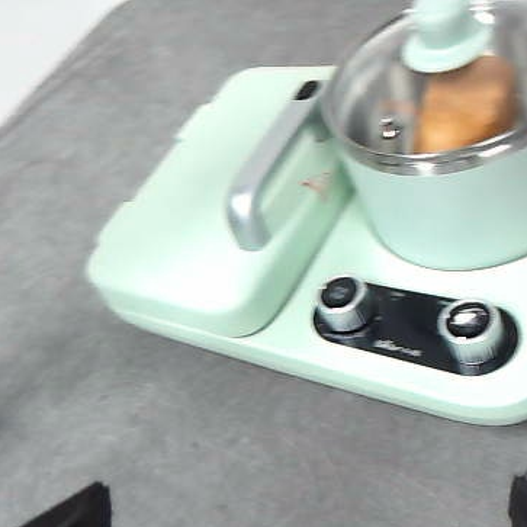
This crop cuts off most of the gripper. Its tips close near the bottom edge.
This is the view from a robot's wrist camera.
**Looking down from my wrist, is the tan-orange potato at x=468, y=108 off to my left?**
no

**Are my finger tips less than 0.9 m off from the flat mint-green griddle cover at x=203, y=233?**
yes

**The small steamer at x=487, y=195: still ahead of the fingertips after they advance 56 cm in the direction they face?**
no

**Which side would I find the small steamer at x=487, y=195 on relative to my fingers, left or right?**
right

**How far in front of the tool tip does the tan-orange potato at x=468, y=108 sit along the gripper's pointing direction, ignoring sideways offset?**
Still 290 mm.

